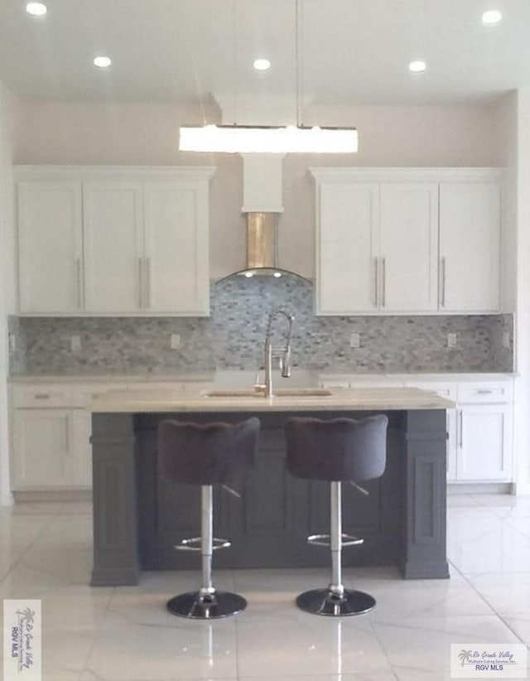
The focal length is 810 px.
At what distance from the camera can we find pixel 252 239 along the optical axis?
6617 millimetres

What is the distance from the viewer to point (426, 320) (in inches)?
277

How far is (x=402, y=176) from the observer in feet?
21.6

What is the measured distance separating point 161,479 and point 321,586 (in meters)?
1.05

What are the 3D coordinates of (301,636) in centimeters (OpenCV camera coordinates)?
(16, 135, 367)

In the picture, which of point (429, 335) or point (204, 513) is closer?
point (204, 513)

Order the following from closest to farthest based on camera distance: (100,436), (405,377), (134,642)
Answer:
(134,642) → (100,436) → (405,377)

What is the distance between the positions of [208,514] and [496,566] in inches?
70.4

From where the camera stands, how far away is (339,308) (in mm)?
6609

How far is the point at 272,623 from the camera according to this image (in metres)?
3.82

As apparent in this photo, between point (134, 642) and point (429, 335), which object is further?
point (429, 335)

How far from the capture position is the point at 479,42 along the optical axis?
5.41 m

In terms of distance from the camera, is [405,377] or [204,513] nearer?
[204,513]

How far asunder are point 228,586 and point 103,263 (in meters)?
3.14

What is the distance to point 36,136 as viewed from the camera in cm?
680

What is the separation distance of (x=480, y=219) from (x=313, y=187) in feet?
4.64

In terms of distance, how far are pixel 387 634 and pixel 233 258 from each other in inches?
154

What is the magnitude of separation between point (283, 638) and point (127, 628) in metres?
0.74

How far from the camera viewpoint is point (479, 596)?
4.14 meters

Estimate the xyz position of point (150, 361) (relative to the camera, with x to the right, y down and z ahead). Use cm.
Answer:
(-99, 18, 694)

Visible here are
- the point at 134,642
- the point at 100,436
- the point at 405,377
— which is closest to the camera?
the point at 134,642

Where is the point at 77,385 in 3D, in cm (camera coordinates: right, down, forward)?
(-146, 35, 627)

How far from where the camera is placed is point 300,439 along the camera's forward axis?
3.90 meters
